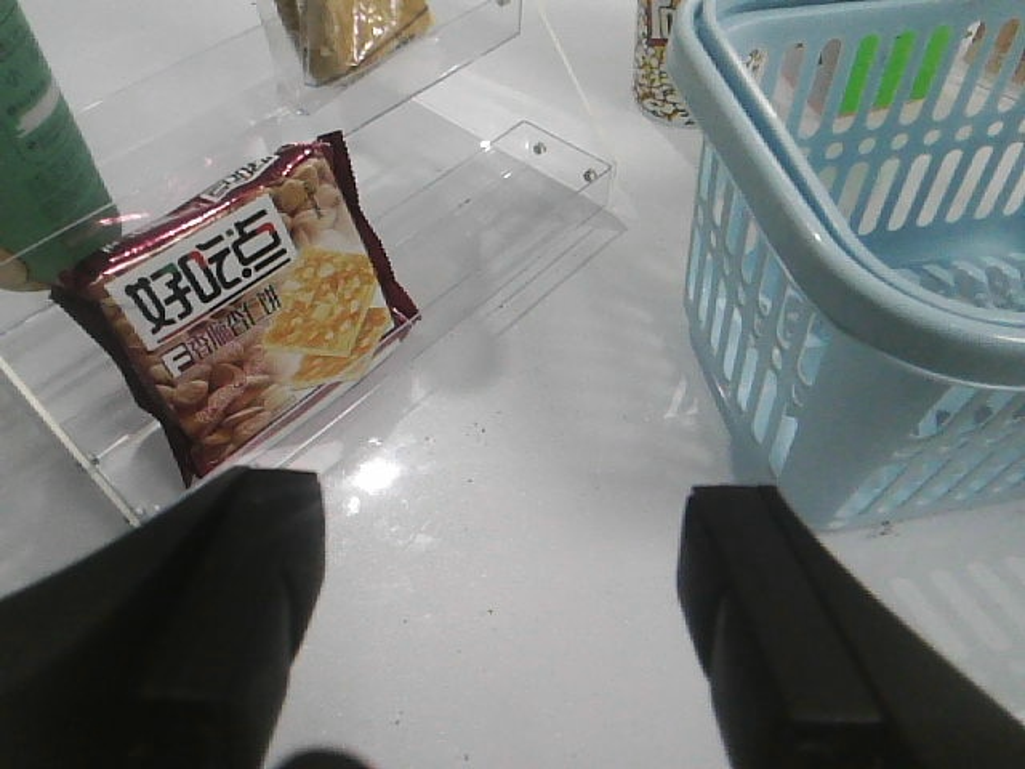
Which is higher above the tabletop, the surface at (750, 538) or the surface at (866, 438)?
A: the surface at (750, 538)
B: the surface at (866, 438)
A
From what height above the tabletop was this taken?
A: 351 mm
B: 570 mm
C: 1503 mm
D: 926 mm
A
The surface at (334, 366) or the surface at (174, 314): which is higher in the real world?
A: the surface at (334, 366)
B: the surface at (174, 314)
B
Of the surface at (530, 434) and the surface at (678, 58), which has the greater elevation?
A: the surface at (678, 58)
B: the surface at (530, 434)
A
